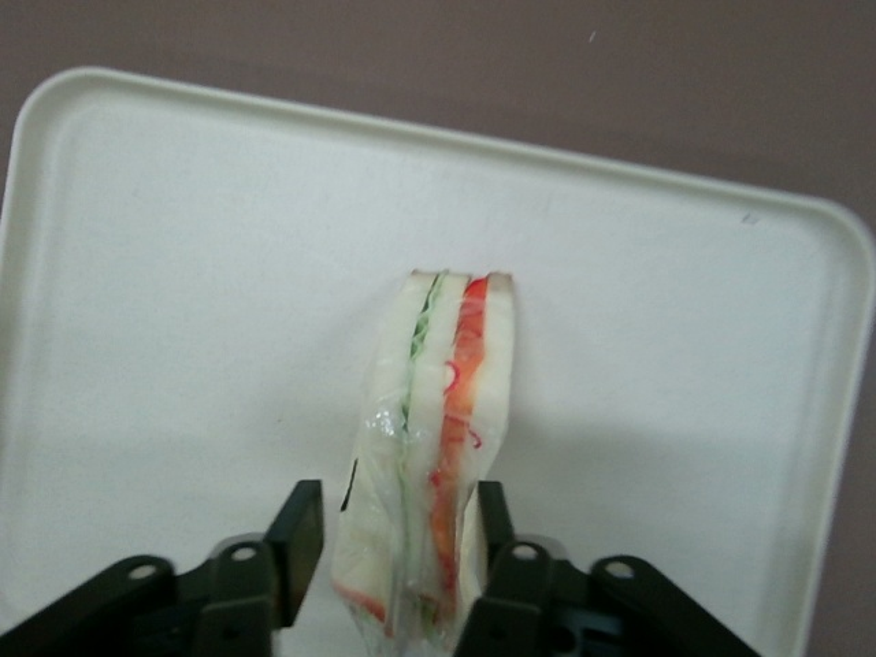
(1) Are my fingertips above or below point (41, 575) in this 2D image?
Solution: Above
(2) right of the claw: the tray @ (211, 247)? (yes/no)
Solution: No
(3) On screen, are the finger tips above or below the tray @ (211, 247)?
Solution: Below
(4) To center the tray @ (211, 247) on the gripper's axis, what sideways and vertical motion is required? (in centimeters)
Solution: 9.1 centimeters to the left / 7.9 centimeters up
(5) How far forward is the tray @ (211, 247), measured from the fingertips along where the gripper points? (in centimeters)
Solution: 8.8 centimeters
